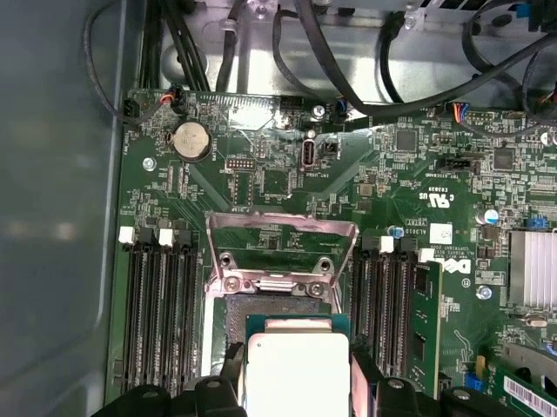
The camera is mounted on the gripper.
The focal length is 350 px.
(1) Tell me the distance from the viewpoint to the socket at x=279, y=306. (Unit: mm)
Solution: It's about 190 mm away.
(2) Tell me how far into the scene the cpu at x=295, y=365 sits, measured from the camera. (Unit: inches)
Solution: Estimated at 5.6 in.
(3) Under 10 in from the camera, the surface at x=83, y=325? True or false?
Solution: True
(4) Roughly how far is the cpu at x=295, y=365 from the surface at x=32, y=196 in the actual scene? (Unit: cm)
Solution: roughly 12.3 cm
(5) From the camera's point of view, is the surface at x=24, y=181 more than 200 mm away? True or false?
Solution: False
